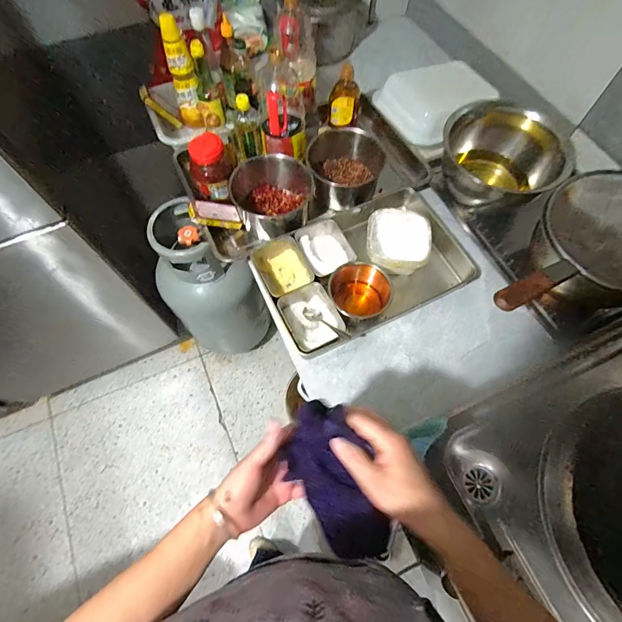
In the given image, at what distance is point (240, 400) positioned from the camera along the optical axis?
150.3cm

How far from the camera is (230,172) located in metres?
0.909

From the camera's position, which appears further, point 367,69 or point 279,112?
point 367,69

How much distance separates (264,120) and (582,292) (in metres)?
0.855

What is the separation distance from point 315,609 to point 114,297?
139.4cm

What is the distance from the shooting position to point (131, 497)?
4.577 ft

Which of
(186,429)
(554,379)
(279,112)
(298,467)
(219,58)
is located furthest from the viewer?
(186,429)

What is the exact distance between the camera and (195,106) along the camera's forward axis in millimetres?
1098

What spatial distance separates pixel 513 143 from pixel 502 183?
10.4 centimetres

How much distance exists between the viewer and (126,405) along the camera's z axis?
4.997ft

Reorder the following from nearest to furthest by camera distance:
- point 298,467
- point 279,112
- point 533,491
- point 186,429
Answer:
point 298,467, point 533,491, point 279,112, point 186,429

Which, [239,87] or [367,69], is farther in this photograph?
[367,69]

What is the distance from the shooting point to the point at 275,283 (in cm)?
88.7

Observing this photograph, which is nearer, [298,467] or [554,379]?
[298,467]

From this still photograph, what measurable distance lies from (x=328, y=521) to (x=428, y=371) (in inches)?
17.94

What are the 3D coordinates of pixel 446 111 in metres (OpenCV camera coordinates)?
(0.381, -0.560, 1.023)

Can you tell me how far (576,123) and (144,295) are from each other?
1.423 meters

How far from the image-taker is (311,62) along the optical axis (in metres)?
1.073

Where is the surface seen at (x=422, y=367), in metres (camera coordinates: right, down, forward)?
(0.235, 0.120, 0.773)

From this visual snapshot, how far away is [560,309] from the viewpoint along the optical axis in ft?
2.746

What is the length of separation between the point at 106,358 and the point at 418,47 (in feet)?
5.917

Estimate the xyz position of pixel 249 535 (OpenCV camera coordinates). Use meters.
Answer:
(-0.227, 0.823, 1.337)

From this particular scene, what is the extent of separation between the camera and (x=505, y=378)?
0.759 metres
